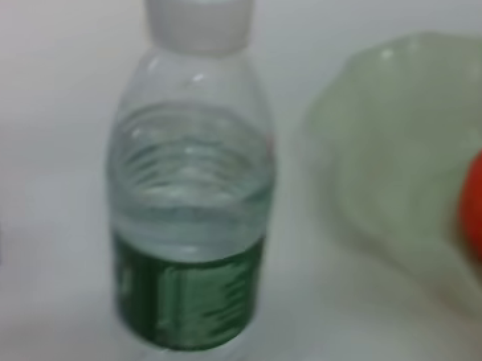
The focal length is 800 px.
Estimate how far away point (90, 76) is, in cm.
48.3
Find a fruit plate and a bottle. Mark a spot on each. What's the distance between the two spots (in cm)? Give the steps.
Fruit plate: pixel (397, 128), depth ≈ 46.6 cm
Bottle: pixel (190, 165), depth ≈ 26.2 cm
Gap across the image ≈ 9.3 cm
Depth gap = 46.6 - 26.2 = 20.4 cm
Total distance = sqrt(gap across the image^2 + depth gap^2) = sqrt(9.3^2 + 20.4^2) = 22.4 cm
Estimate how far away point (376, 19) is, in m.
0.59
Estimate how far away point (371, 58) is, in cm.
45.1
